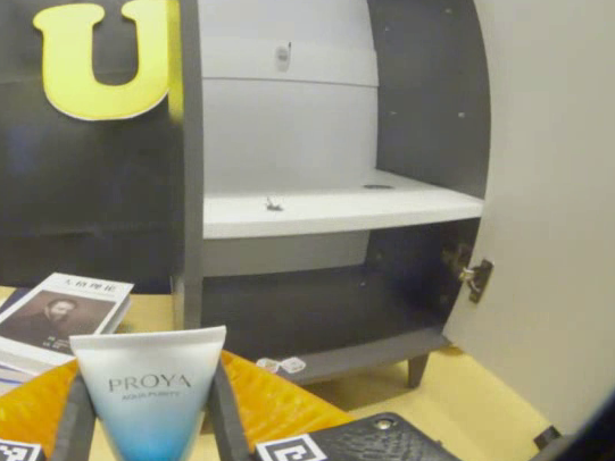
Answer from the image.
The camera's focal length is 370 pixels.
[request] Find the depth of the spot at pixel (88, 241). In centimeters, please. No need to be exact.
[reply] Roughly 55 cm
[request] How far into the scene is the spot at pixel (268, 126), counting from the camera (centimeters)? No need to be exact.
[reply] Roughly 47 cm
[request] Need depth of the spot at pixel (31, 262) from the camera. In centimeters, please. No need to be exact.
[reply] Roughly 50 cm
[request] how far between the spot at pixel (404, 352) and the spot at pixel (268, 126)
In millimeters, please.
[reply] Roughly 353 mm
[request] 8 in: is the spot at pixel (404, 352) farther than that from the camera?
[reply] Yes
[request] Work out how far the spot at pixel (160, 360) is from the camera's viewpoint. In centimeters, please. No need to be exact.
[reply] Roughly 11 cm
